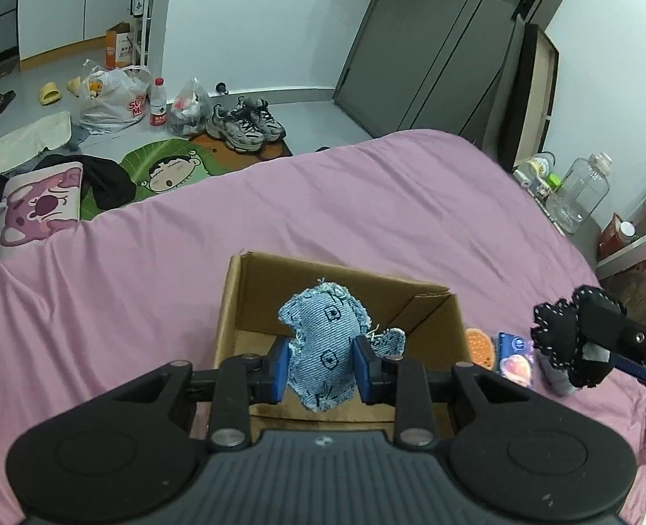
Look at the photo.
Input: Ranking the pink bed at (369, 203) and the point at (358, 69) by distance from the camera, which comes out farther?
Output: the point at (358, 69)
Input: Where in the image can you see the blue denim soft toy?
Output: (324, 346)
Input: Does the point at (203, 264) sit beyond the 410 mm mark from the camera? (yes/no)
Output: no
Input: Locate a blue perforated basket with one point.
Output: not in view
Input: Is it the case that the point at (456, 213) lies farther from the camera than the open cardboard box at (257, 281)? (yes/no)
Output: yes
